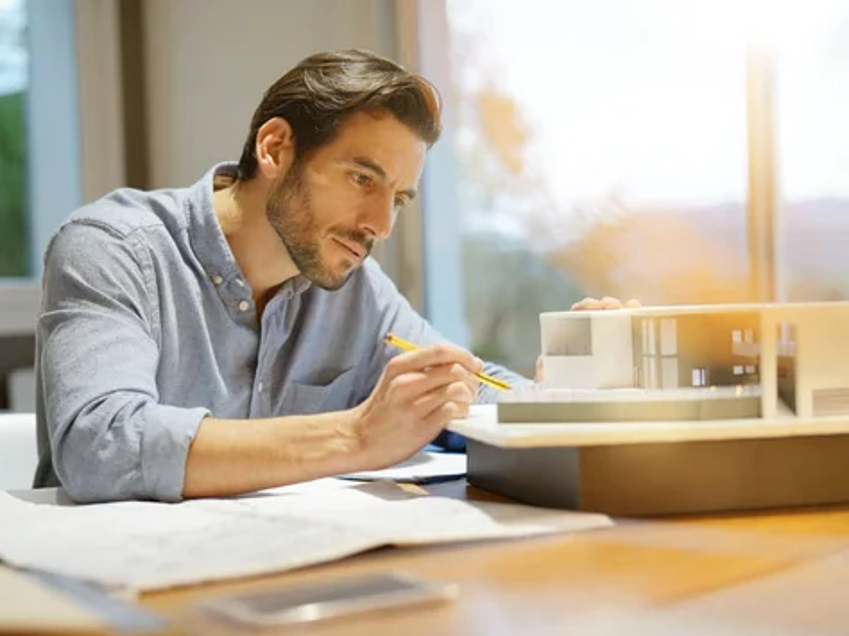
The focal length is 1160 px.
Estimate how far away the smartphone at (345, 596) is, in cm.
74.4
